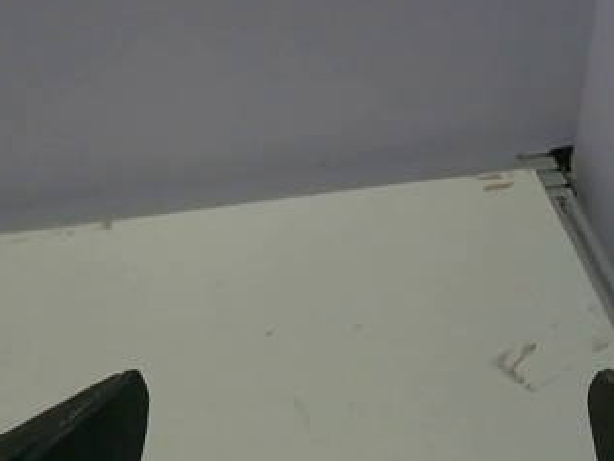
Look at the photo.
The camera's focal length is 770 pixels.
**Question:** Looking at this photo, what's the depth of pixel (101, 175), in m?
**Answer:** It's about 0.819 m away.

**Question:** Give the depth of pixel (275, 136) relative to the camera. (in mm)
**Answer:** Roughly 807 mm from the viewpoint.

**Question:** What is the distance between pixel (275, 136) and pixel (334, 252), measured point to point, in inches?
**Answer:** It's about 5.9 in.

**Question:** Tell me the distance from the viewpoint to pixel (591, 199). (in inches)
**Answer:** That's 31.1 in.

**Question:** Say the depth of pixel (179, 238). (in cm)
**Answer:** It's about 77.5 cm away.

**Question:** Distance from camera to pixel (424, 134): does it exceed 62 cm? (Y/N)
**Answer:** Y

